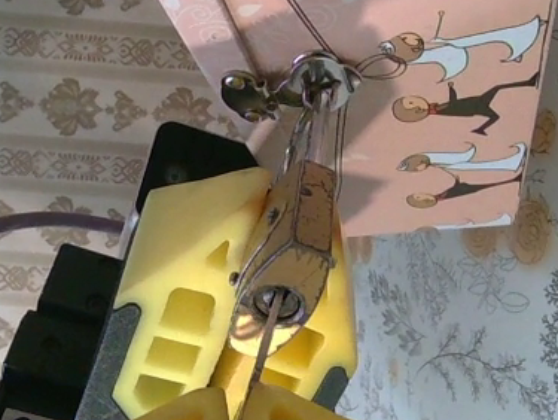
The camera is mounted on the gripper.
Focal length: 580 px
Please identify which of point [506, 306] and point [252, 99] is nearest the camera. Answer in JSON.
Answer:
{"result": "point [252, 99]"}
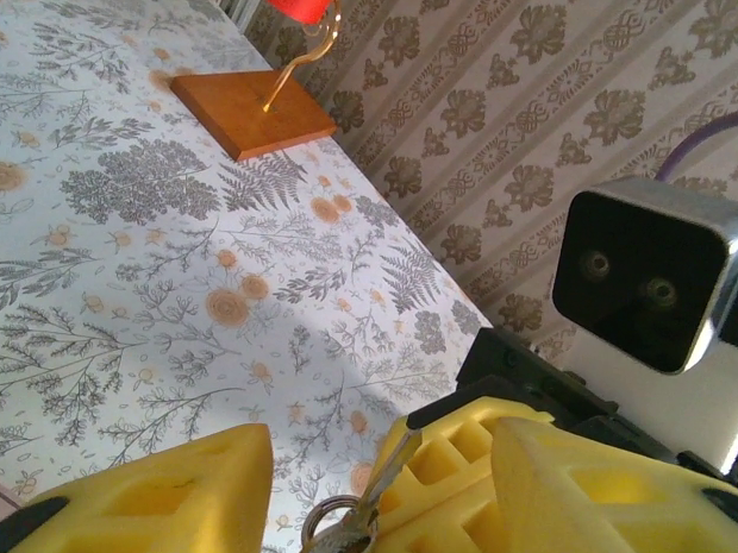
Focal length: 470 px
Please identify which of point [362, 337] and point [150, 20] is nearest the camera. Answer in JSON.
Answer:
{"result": "point [362, 337]"}
